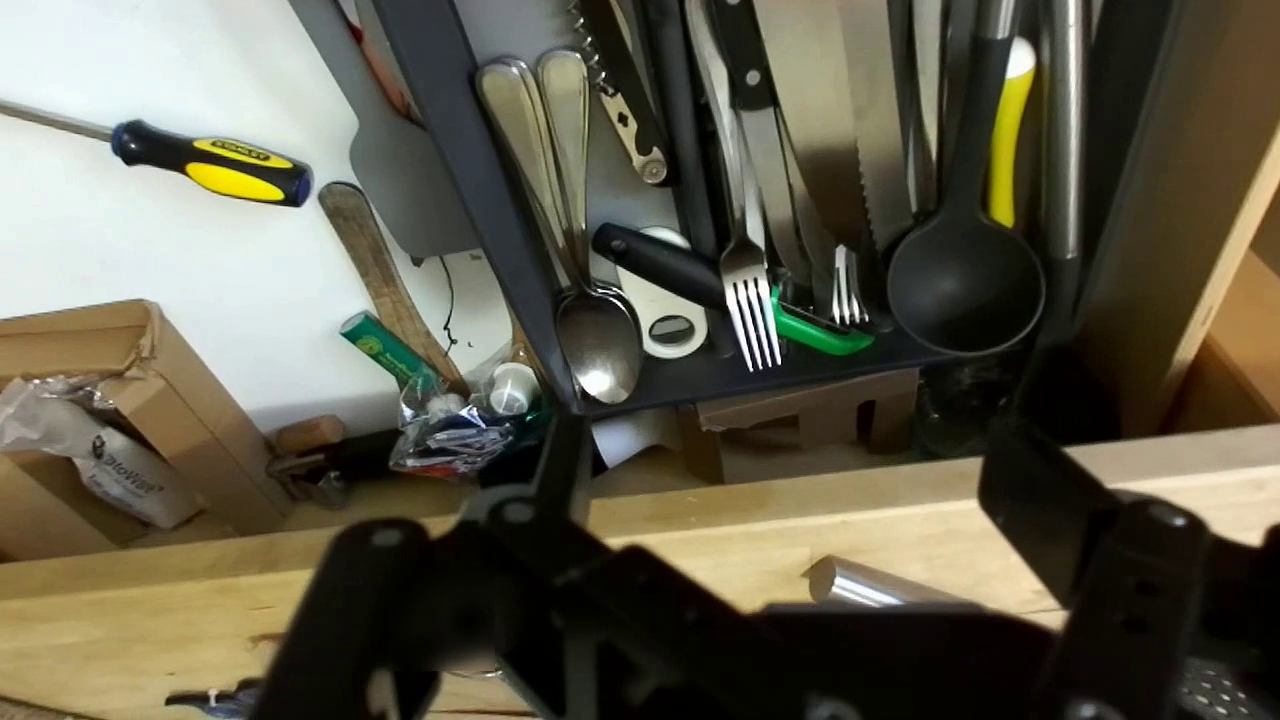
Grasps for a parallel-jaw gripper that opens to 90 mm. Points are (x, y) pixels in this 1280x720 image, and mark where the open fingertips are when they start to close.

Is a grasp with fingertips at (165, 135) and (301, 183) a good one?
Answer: No

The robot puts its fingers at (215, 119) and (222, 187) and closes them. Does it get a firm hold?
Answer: Yes

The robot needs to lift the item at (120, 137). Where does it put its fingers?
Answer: [[231, 100], [237, 209]]

